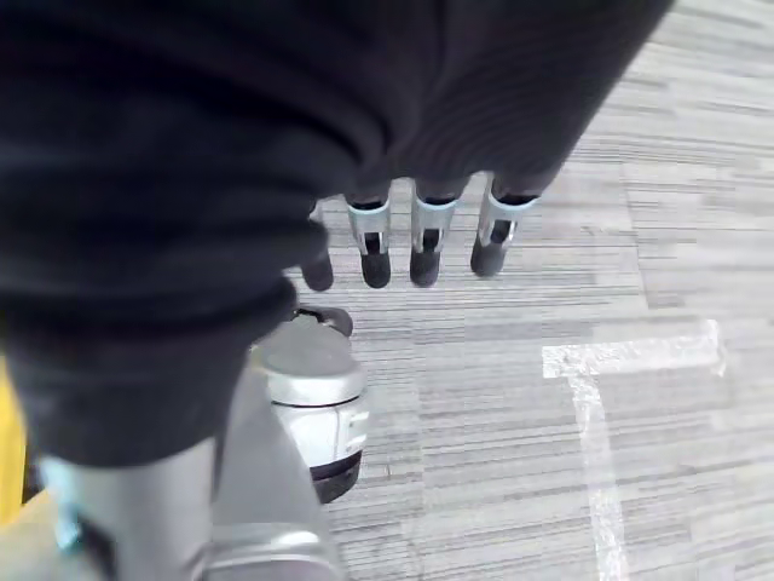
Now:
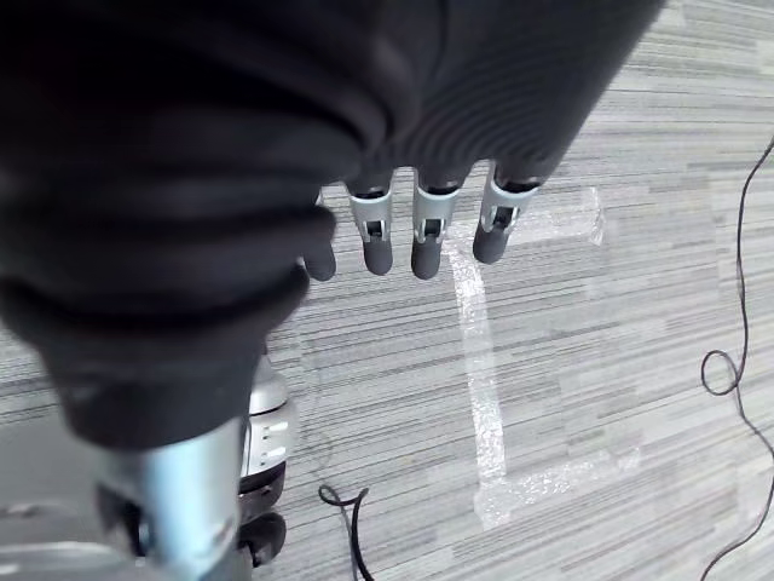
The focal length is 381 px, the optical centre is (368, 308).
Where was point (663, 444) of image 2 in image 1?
out of view
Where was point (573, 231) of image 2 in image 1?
[694, 361]
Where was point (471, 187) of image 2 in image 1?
[588, 312]
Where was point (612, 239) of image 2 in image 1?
[735, 371]
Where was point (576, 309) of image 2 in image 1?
[703, 444]
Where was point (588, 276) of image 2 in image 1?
[713, 408]
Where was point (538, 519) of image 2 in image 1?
out of view
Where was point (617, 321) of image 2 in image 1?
[747, 460]
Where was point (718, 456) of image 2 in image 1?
out of view
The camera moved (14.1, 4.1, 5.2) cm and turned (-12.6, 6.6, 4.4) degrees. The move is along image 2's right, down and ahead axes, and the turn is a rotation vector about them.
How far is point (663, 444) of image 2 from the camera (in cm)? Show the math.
Same point in image 1: out of view, so can't triangulate
Depth by eye ≈ 87.1 cm
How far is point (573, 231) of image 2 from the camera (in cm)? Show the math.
Same point in image 1: (694, 361)
Lens distortion: small
Without the rotation = (694, 361) rotated by (12.6, -6.6, -4.4) degrees = (624, 254)
Disparity in x = 624 - 573 = 51 px
Pixels from centre = 624 - 368 = 256 px
Depth = (focal length × move right - pixels from centre × move ahead) / disparity = (381 × 14.1 - 256 × 5.2) / 51 = (5372.1 - 1331.2) / 51 = 4040.9 / 51 = 79.2 cm
